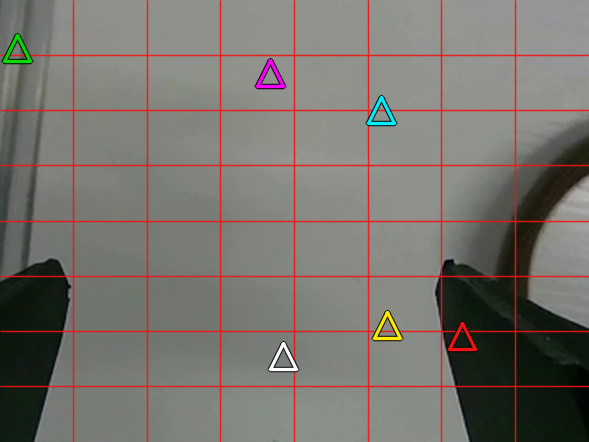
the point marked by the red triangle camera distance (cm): 13.3
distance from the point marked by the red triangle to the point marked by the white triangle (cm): 16.2
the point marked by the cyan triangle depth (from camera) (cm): 26.9
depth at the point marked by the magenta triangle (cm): 27.6
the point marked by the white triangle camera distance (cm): 28.6
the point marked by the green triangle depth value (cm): 30.4
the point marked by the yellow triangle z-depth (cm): 27.7
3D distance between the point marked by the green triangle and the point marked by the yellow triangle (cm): 21.5
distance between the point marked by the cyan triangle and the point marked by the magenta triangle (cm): 5.0
